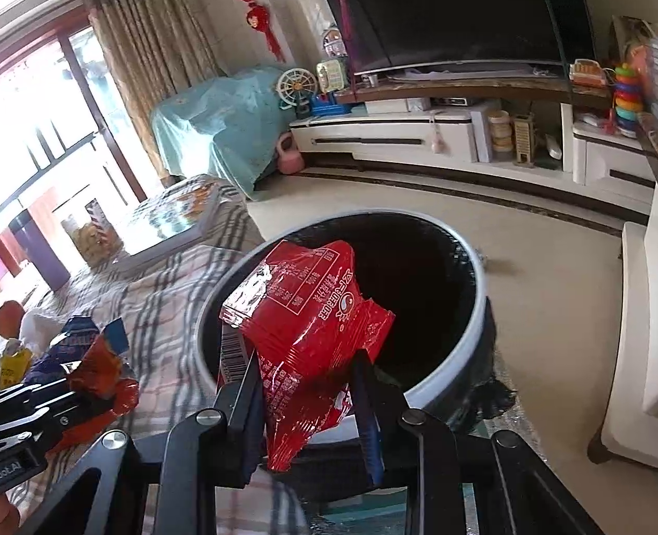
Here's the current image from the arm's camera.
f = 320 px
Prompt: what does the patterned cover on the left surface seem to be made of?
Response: it looks like it's made of woven fabric.

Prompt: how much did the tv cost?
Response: can't tell from the photo

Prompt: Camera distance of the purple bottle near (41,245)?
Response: Depth: 47.4 centimetres.

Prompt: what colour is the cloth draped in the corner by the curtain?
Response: light blue

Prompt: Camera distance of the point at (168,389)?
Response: Roughly 20.9 centimetres.

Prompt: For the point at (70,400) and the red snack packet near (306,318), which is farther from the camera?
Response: It would be the point at (70,400).

